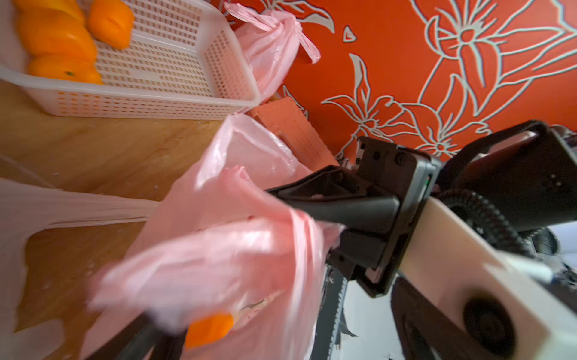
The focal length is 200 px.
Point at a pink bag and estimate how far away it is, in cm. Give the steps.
Position in the image: (271, 35)
Opposite edges: (243, 52), (301, 28)
Apparent size = sqrt((301 - 243)^2 + (52 - 28)^2) = 63 px
Real size ≈ 14.8 cm
Distance from the camera = focal length * real size / apparent size = 200 * 14.8 / 63 = 47.0 cm
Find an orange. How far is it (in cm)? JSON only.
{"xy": [111, 16], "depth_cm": 33.2}
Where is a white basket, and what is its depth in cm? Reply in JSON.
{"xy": [181, 74], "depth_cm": 45.2}
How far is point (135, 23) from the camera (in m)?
0.404
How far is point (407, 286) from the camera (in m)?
0.086
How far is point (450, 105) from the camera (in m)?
0.583
